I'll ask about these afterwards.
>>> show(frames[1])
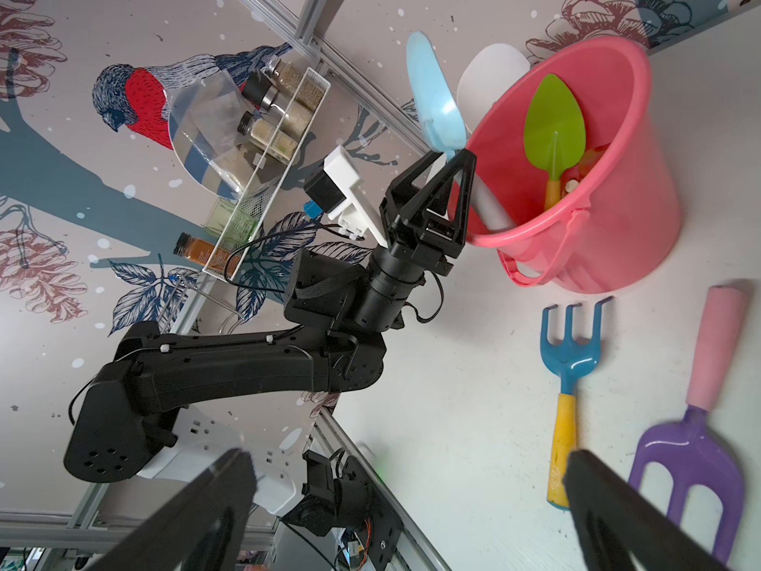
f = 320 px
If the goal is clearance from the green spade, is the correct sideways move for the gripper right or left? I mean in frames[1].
left
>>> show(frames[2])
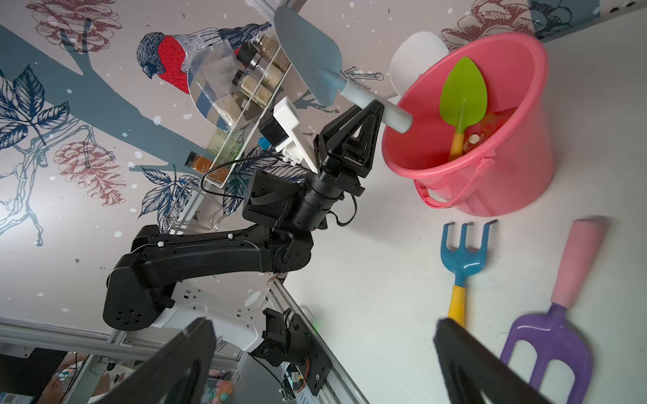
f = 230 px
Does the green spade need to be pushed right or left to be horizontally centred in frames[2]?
left
